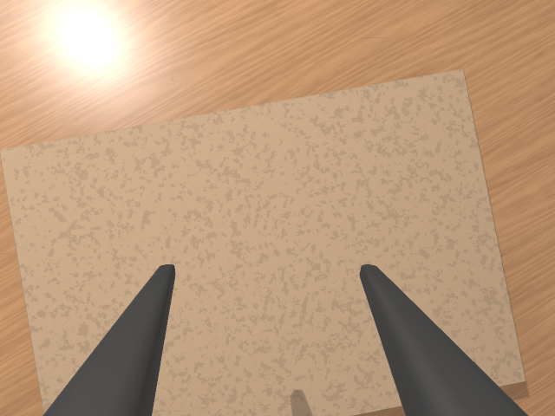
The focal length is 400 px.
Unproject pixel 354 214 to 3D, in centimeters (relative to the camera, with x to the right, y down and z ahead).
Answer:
(4.1, 0.4, 22.0)

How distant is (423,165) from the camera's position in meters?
0.225

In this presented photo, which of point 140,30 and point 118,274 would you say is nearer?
point 118,274

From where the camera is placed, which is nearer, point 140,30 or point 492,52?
point 140,30

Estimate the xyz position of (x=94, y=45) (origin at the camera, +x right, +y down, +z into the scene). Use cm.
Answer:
(-10.9, -9.7, 22.8)

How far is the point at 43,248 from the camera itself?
0.658 ft

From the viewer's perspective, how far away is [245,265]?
0.697ft

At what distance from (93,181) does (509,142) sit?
0.801ft

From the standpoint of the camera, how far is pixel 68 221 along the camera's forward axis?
0.203m

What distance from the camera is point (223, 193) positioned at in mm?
212

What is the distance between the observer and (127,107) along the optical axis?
0.229 metres

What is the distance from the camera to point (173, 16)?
9.22 inches

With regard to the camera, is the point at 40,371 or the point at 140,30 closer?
the point at 40,371

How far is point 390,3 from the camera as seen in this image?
0.249 m

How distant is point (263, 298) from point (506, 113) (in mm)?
185

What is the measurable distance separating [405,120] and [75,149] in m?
0.179

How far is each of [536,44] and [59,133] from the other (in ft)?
0.961
